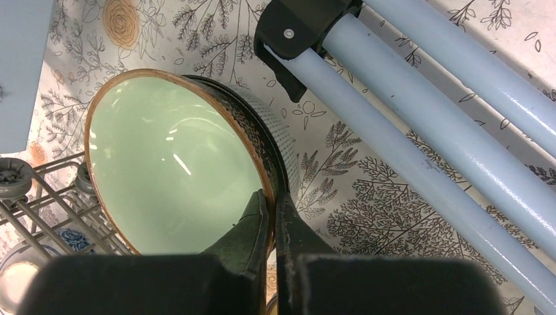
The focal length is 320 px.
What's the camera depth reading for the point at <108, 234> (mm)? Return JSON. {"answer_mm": 340}
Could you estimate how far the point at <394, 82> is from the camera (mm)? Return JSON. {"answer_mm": 129}
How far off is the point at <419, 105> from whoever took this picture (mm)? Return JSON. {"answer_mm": 127}
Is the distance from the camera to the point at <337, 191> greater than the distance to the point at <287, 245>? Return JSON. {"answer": true}
